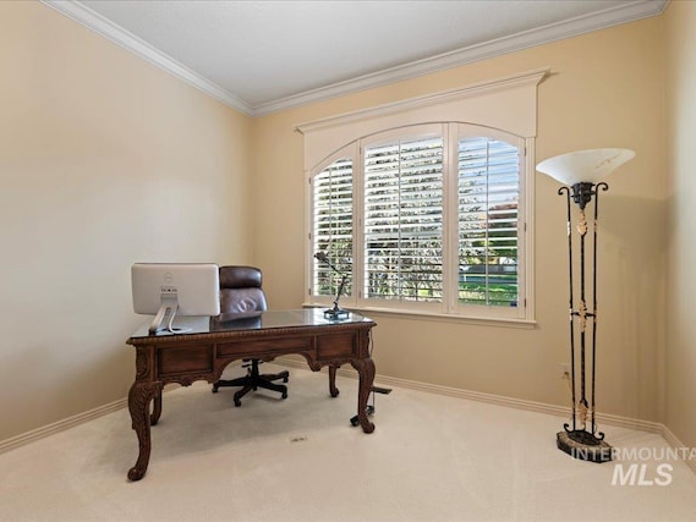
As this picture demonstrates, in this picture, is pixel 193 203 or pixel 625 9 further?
pixel 193 203

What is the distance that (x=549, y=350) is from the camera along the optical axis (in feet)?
8.72

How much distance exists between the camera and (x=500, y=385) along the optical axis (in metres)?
2.79

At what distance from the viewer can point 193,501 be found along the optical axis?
1.59 metres

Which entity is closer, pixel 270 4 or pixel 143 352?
pixel 143 352

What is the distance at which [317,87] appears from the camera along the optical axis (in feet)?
11.4

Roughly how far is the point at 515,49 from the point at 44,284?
150 inches

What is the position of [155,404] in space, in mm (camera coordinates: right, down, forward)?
(-1356, 1007, 2324)

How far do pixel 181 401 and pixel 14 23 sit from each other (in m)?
2.79

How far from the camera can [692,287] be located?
1995 mm

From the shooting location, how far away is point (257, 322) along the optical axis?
7.22ft

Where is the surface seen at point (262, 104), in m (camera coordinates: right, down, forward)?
(-0.98, -1.77, 3.79)

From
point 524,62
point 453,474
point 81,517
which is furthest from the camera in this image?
point 524,62

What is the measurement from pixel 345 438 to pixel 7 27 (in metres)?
3.27

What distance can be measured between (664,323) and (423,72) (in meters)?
2.61

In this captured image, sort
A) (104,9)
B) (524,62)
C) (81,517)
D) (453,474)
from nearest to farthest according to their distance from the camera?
(81,517)
(453,474)
(104,9)
(524,62)

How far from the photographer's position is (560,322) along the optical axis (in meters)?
2.63

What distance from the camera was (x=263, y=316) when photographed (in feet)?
7.96

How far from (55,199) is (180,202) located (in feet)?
3.27

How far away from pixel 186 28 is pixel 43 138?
4.26 ft

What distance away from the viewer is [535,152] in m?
2.69

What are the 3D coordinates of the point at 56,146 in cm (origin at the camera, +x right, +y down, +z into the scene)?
(-196, -77, 218)

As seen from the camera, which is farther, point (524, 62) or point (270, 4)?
point (524, 62)
